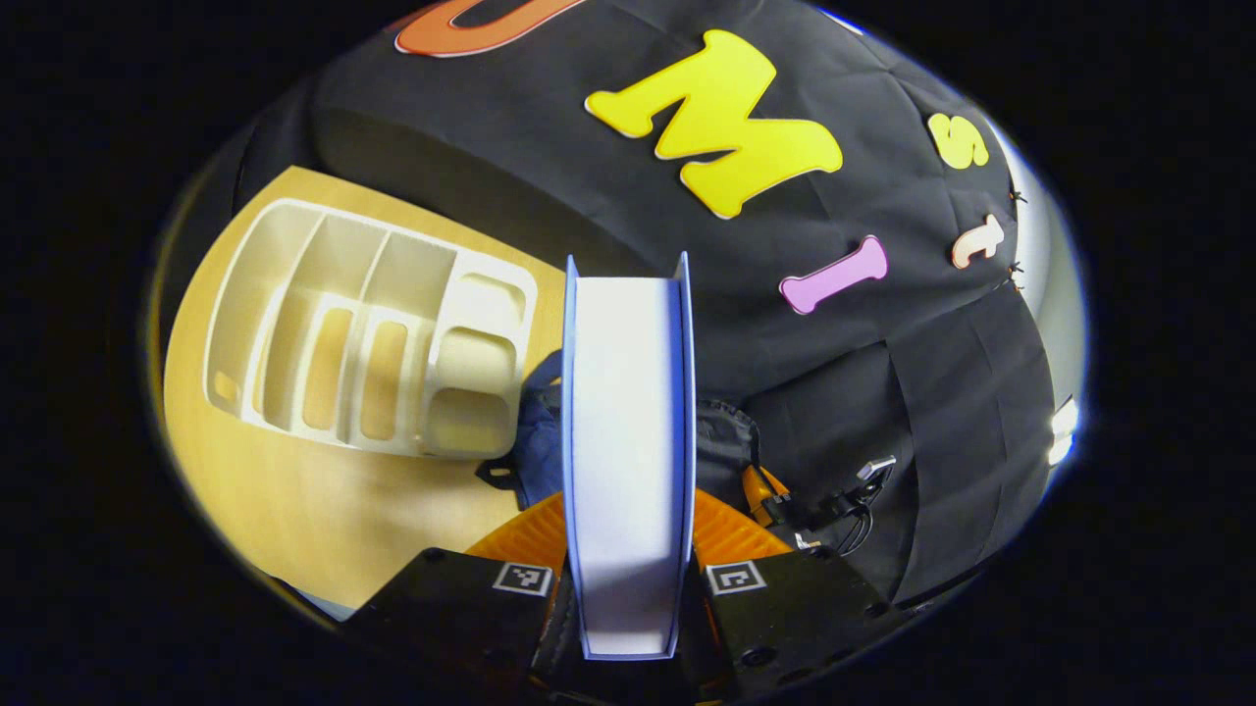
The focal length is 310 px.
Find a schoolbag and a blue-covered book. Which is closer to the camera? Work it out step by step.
Schoolbag: pixel (540, 441), depth ≈ 43.7 cm
Blue-covered book: pixel (628, 431), depth ≈ 10.1 cm
Depths: 10.1 < 43.7
Closer to the camera: blue-covered book
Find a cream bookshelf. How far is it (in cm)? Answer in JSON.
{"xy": [364, 333], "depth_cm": 30.4}
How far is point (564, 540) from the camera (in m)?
0.092
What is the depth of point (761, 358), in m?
0.875
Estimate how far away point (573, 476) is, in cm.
9.6
